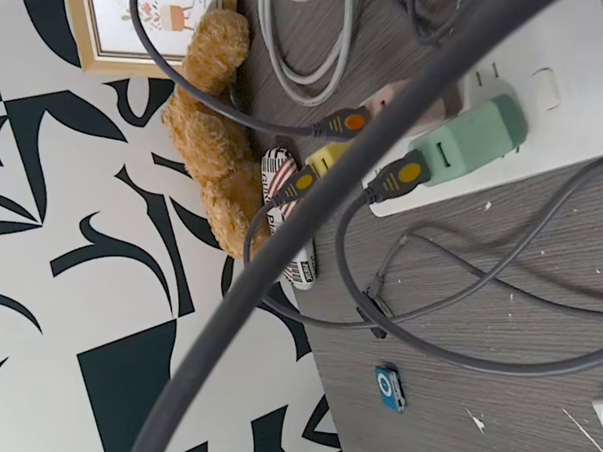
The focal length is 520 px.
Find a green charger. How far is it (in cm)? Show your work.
Position in the image: (485, 133)
Edge pixels: (427, 164), (522, 113)
Size in pixels = √((522 − 427)² + (164 − 113)²) = 108 px
Physical size ≈ 5.3 cm
Depth = focal length × physical size / size in pixels = 520 × 5.3 / 108 = 25.5 cm
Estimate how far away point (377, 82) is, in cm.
42.3
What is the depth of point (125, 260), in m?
0.719
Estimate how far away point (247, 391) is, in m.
0.751
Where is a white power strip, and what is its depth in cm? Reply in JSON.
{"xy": [594, 100], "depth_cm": 23.8}
